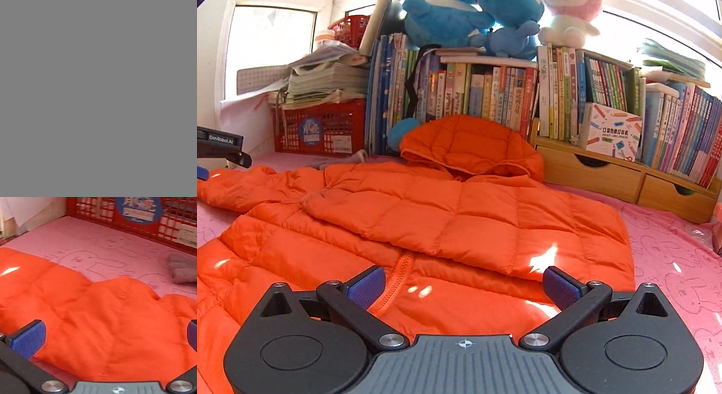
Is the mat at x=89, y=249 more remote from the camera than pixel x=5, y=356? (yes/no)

Yes

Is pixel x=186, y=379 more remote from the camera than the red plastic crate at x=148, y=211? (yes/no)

No

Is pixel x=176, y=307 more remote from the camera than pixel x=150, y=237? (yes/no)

No

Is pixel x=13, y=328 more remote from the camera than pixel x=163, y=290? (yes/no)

No

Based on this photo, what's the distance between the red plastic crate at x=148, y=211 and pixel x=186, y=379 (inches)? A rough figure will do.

Just about 16 inches.

